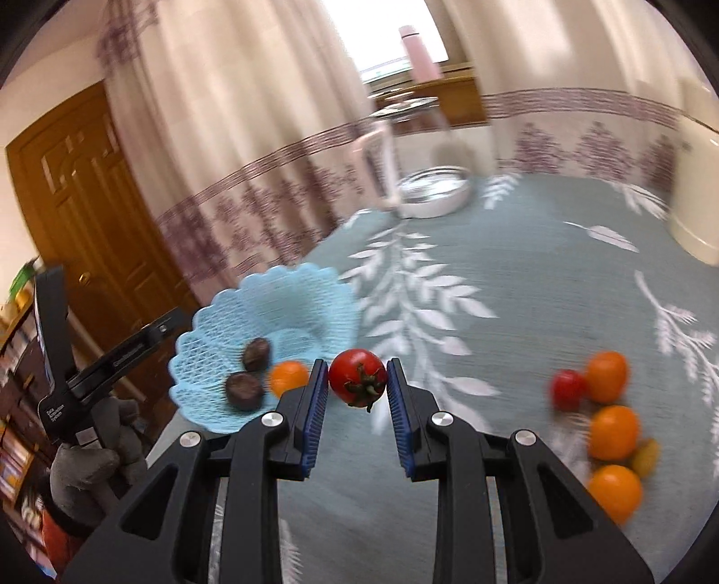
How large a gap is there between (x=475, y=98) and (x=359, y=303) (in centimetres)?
50.5

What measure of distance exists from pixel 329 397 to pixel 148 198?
5.135 ft

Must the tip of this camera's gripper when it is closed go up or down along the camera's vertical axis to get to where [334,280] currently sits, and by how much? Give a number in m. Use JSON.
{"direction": "up", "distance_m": 0.052}

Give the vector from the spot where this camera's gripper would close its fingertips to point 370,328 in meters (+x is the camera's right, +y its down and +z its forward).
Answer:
(0.012, -0.002, 0.162)

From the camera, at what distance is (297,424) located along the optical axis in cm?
7.7

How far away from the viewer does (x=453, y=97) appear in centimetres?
46.4

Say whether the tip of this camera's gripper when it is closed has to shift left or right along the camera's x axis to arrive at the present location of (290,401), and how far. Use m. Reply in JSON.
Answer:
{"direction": "left", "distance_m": 0.024}

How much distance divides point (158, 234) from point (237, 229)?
750 millimetres

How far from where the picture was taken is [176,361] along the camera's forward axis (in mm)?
252

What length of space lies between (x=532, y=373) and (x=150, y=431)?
6.220ft

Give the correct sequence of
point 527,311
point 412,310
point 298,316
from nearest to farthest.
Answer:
point 527,311
point 412,310
point 298,316

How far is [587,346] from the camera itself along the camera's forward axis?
0.567ft

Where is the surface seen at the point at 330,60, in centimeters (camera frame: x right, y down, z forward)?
(-6.3, -56.4, 48.3)

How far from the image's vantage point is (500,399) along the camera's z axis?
0.18 m

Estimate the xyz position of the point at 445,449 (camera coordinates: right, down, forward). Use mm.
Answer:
(25, 43, 66)

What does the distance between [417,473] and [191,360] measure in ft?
0.96

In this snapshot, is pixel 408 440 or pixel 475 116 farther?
pixel 475 116

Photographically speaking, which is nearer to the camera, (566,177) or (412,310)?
(412,310)

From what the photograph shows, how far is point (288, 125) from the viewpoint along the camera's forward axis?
65.0 cm

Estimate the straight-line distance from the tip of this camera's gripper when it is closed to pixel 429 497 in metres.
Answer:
0.11

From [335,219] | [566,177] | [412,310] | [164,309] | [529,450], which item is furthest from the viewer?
[164,309]

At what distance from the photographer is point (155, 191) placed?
3.601ft

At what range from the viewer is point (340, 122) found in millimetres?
570

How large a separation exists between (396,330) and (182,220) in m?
1.40

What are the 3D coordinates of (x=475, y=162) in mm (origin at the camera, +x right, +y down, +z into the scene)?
(272, -308, 544)

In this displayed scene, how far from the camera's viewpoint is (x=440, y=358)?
230 millimetres

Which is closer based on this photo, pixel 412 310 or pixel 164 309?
pixel 412 310
